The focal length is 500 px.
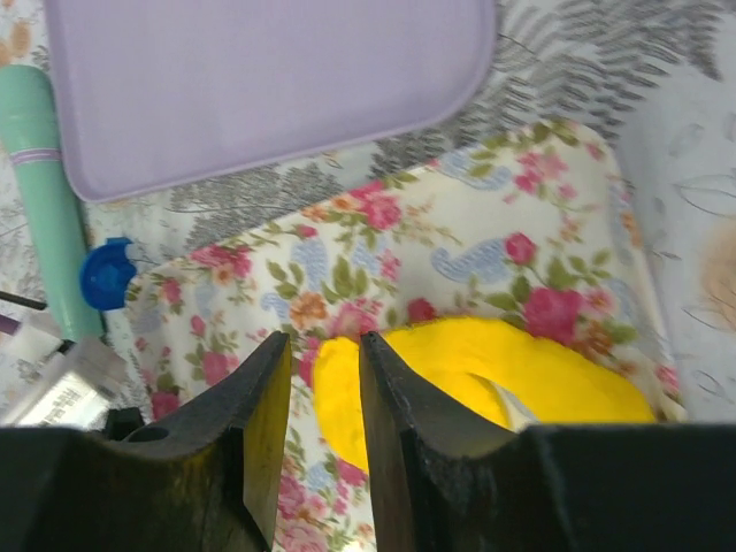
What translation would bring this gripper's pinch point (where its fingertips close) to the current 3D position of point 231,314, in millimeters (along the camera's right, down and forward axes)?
(-71, 4, 151)

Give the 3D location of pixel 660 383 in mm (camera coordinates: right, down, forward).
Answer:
(113, 42, 202)

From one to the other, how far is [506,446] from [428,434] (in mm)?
37

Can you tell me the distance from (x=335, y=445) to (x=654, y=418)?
0.15 metres

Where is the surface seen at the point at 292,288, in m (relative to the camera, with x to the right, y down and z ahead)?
(-0.043, 0.007, 0.277)

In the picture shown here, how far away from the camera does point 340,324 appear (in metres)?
0.26

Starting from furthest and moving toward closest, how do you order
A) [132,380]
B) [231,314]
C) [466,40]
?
[132,380]
[231,314]
[466,40]

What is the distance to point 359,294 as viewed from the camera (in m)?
0.26

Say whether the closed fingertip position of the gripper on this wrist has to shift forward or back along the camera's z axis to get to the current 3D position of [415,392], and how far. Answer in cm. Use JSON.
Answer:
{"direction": "back", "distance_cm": 5.2}

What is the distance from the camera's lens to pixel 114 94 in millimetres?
328

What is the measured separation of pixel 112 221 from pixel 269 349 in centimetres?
28.0

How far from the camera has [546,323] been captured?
218 mm

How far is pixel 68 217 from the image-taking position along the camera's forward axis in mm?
342

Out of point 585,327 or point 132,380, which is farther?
point 132,380

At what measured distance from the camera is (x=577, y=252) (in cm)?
21.1

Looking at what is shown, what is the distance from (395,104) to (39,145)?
0.849 ft

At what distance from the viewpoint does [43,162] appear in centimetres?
33.1

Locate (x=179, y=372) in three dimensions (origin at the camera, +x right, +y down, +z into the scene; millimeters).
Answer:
(-127, 65, 326)

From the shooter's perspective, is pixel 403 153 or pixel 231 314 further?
pixel 231 314

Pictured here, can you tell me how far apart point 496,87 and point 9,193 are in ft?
1.36

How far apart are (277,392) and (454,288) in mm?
137

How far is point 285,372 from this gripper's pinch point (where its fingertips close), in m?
0.02

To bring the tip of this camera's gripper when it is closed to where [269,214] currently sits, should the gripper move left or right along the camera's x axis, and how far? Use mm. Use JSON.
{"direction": "left", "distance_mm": 43}

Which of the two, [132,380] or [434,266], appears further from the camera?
[132,380]

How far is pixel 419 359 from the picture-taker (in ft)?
0.76

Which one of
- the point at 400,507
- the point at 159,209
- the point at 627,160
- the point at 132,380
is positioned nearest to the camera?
the point at 400,507

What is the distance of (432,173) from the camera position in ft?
0.77
